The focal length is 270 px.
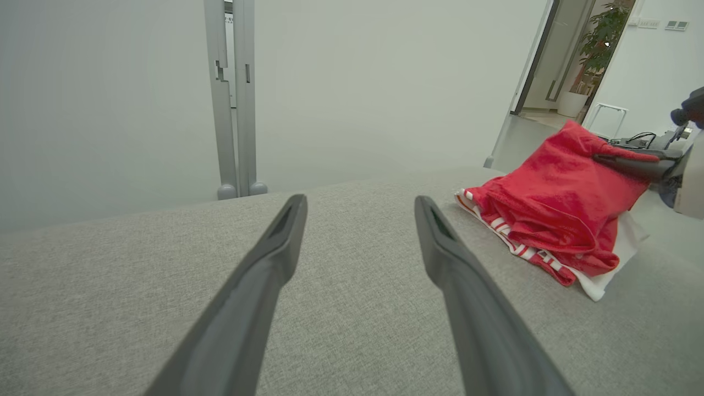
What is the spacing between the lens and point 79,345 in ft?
0.512

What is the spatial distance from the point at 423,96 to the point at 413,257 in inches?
25.86

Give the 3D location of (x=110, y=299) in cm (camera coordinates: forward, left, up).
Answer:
(18.8, 17.5, -8.0)

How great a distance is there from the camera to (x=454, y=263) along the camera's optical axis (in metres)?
0.077

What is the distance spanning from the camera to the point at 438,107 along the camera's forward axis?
0.863m

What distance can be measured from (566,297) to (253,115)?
23.73 inches

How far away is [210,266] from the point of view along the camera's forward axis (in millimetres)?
229

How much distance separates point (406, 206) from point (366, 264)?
0.480 ft

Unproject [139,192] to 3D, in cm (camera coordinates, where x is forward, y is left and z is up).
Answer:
(54.5, 43.8, -0.6)

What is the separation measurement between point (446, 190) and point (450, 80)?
0.525 m

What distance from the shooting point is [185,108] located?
20.47 inches

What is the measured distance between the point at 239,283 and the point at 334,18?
25.48 inches

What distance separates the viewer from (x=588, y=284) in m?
0.272

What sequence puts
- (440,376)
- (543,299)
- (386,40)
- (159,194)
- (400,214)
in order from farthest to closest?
(386,40)
(159,194)
(400,214)
(543,299)
(440,376)

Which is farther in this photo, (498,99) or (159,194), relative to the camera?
(498,99)

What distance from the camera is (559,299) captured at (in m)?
0.256

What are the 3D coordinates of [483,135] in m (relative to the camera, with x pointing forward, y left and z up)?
(1.053, -0.520, 0.215)

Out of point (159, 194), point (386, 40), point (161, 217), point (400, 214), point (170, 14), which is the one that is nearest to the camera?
point (161, 217)

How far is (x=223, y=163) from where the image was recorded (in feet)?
1.989

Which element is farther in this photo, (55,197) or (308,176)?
(308,176)

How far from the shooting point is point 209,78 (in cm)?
52.1

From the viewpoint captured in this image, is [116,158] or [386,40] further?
[386,40]

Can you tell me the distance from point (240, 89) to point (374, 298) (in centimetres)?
50.7
